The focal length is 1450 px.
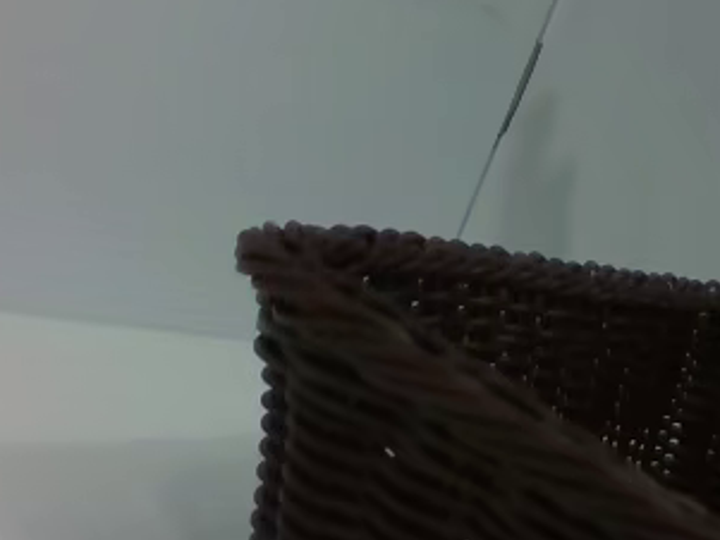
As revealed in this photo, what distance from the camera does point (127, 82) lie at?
0.59 m

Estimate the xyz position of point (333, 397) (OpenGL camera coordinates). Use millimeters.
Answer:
(-7, -32, -368)

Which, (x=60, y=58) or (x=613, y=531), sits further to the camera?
(x=60, y=58)

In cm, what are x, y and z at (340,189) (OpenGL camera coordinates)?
(-0.9, 3.7, -68.1)

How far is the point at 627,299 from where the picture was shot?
542 mm

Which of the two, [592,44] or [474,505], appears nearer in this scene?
[474,505]

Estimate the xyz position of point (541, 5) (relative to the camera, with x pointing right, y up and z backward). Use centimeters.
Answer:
(8.7, 12.6, -69.7)

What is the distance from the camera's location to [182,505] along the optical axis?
20.63 inches

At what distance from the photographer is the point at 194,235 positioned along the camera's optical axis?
64.7 centimetres

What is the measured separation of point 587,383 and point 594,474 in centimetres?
23.2

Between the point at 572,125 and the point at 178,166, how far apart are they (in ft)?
0.73

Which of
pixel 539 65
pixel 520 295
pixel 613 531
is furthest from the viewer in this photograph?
pixel 539 65

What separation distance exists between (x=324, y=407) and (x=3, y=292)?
10.88 inches

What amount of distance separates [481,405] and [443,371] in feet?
0.04

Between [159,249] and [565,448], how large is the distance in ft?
1.14

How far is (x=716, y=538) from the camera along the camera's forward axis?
0.30 metres

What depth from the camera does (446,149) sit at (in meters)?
0.71

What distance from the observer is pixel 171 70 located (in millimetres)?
601

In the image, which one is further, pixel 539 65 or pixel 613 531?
pixel 539 65

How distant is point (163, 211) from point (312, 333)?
0.925ft

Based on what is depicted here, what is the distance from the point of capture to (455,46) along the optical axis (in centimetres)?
68.0

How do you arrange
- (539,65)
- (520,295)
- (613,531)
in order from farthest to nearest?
(539,65) → (520,295) → (613,531)

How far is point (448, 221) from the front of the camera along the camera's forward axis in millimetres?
730
